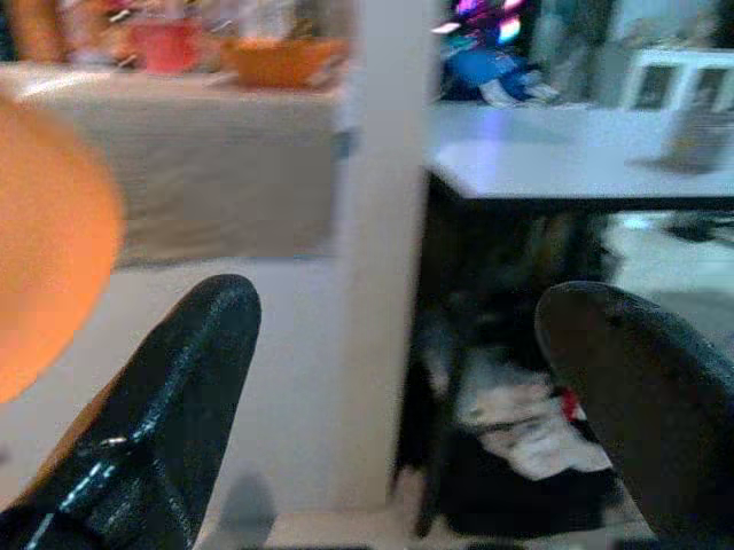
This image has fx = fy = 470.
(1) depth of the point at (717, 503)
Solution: 61 millimeters.
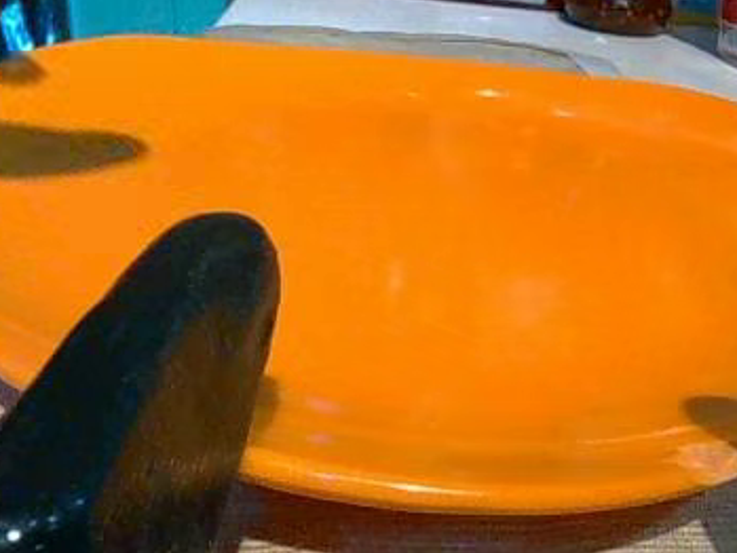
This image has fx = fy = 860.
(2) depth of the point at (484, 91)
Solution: 280 millimeters.
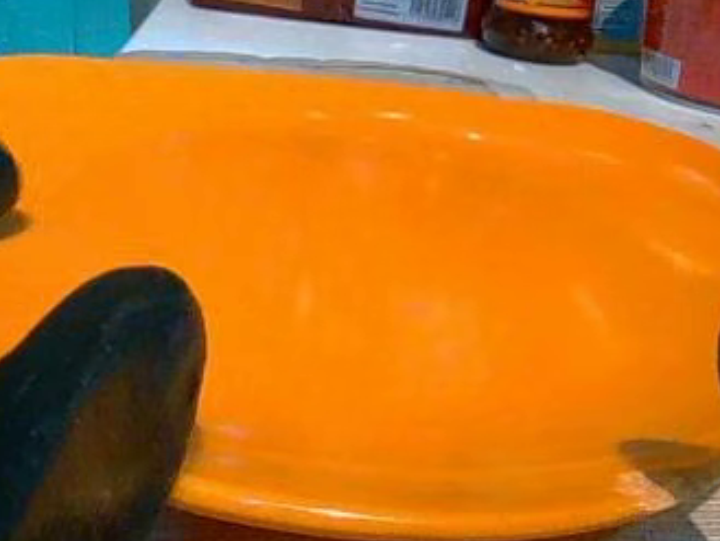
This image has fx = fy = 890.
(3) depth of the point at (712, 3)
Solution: 383 millimeters.
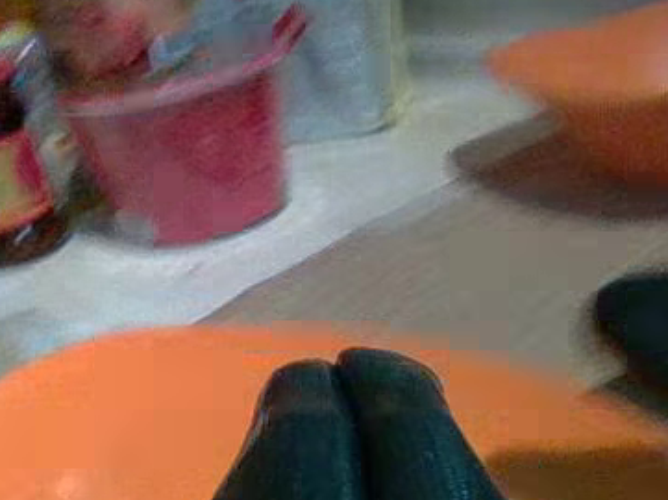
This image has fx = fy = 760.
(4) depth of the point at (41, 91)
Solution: 429 millimeters.
